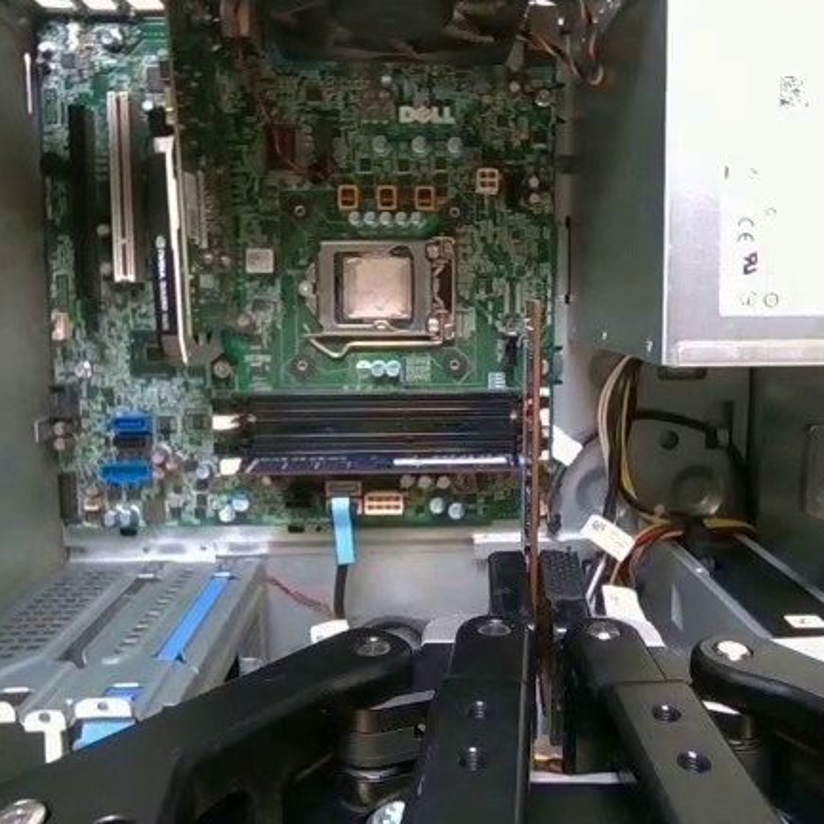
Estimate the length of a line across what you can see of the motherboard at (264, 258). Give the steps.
Physical size ≈ 24.5 cm
Edges: (48, 261), (556, 256)
Size in the image = √((556 - 48)² + (261 - 256)²) = 508 px
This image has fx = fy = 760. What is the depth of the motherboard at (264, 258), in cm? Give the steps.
Depth = focal length · physical size / size in the image = 760 · 24.5 / 508 = 36.7 cm
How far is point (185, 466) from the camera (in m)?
0.371
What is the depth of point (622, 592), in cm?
29.3
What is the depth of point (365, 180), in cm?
36.5
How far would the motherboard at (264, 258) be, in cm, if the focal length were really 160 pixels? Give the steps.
Depth = focal length · physical size / size in the image = 160 · 24.5 / 508 = 7.7 cm
